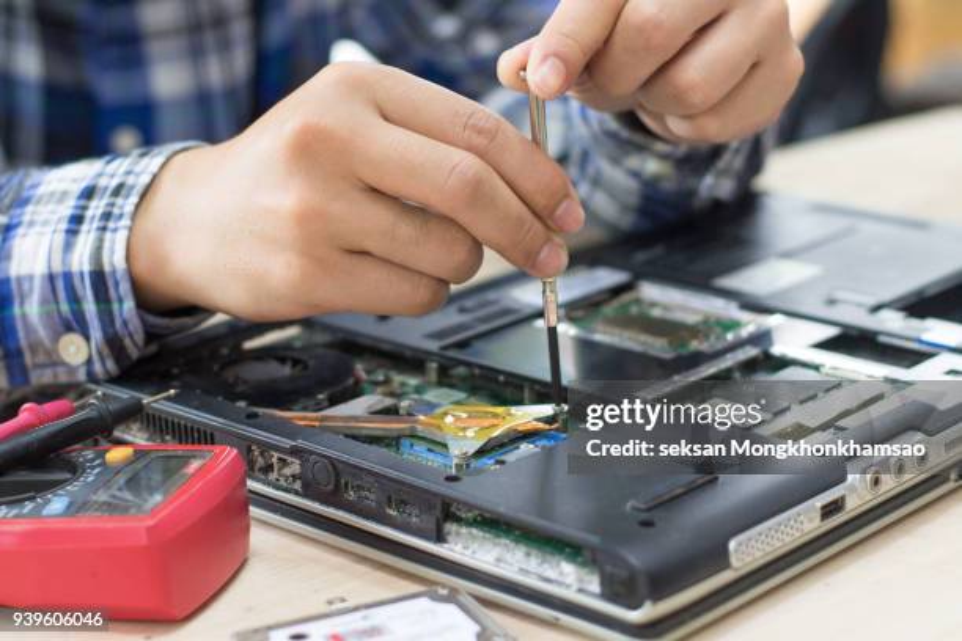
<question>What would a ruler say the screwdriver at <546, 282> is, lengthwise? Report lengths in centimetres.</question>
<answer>14.2 cm.</answer>
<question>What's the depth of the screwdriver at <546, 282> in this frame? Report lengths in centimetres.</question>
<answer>89.7 cm.</answer>
